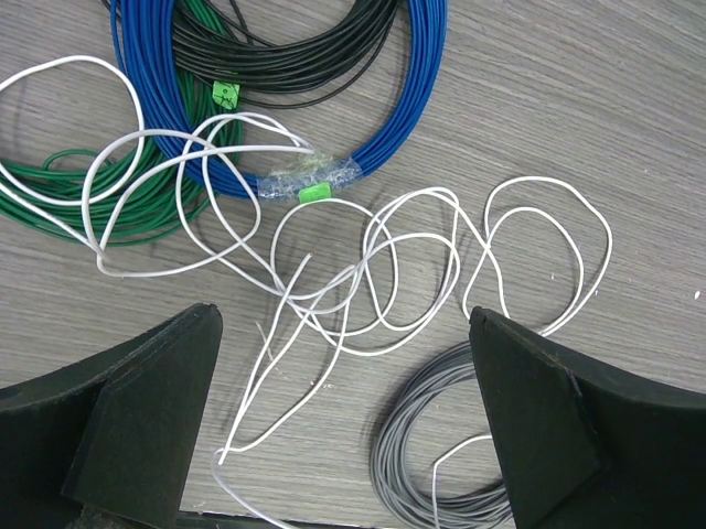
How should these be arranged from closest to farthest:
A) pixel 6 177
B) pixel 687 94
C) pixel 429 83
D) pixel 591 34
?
pixel 6 177 < pixel 429 83 < pixel 591 34 < pixel 687 94

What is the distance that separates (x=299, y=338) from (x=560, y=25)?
21.5 centimetres

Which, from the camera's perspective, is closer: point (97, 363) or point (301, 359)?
point (97, 363)

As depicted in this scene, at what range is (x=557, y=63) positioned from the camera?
0.757 feet

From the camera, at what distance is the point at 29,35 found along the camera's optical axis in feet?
0.57

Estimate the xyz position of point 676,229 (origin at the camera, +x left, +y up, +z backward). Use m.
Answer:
(-0.203, 0.023, -0.269)

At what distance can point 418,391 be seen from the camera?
23.3 cm

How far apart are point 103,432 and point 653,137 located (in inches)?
11.92

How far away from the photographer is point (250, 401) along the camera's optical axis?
222mm

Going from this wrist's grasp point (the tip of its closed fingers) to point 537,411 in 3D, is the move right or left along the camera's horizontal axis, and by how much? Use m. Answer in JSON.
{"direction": "right", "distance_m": 0.045}

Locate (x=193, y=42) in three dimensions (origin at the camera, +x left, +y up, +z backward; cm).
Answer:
(6.7, 9.4, -17.9)

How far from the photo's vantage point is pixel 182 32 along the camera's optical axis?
17.7cm

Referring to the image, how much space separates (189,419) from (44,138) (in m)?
0.14

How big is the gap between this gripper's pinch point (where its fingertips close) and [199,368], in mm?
49

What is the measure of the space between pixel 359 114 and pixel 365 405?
0.505 ft

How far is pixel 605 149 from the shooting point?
247 mm

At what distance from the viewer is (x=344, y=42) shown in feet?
0.64

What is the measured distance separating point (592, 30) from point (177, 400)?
268 mm

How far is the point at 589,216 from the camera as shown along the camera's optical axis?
0.25 meters

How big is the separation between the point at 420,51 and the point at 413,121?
3.2 centimetres

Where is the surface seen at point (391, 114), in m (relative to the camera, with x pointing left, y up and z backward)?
(-0.018, 0.076, -0.215)

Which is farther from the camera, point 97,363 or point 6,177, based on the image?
point 6,177

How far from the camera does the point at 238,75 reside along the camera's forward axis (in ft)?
0.60

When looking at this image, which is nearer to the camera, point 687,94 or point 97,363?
point 97,363

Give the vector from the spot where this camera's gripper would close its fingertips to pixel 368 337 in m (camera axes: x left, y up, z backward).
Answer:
(-0.011, -0.020, -0.083)

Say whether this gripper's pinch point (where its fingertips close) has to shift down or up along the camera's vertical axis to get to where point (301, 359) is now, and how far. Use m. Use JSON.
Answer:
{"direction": "down", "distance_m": 0.030}

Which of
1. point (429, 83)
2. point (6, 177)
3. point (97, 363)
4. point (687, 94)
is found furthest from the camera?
point (687, 94)
